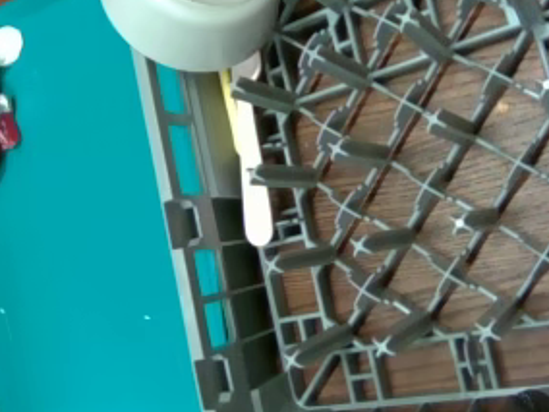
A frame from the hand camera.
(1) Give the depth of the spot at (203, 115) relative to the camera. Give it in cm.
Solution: Somewhere near 41.8 centimetres.
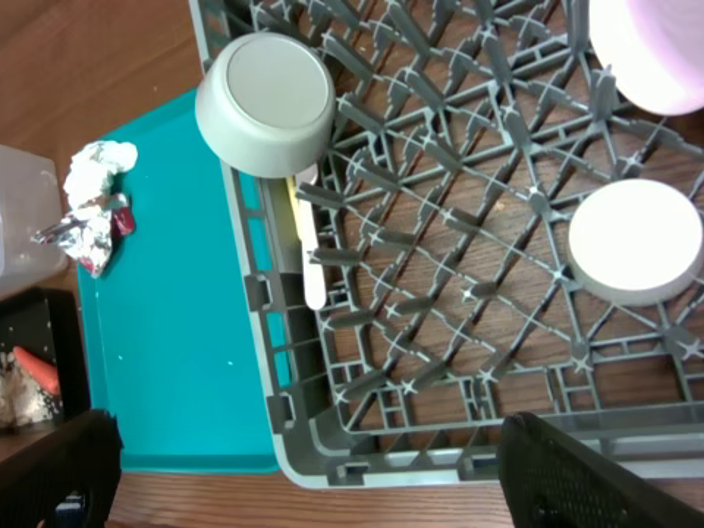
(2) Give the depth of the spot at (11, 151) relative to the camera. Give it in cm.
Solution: Somewhere near 57.6 centimetres.
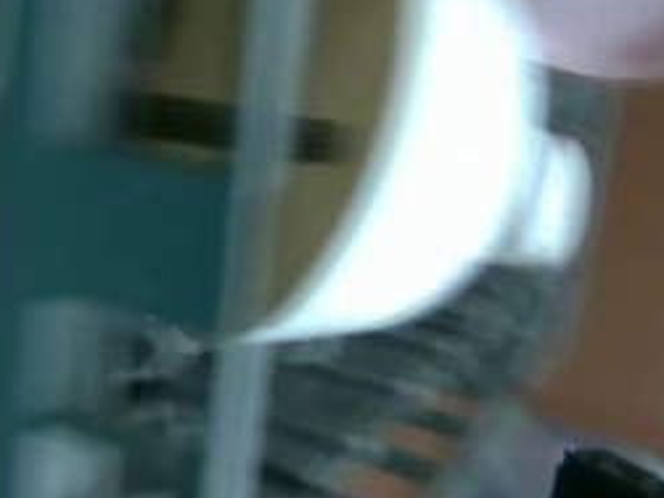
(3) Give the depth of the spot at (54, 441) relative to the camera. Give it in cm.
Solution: Somewhere near 20.0 centimetres.
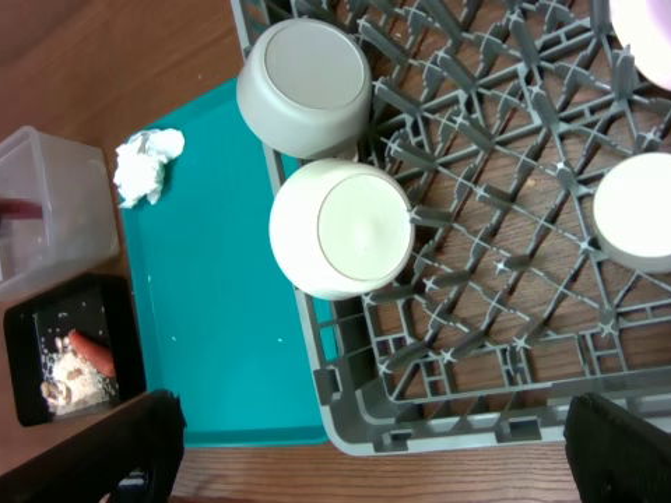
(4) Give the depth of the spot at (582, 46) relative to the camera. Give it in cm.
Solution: Somewhere near 33.7 centimetres.
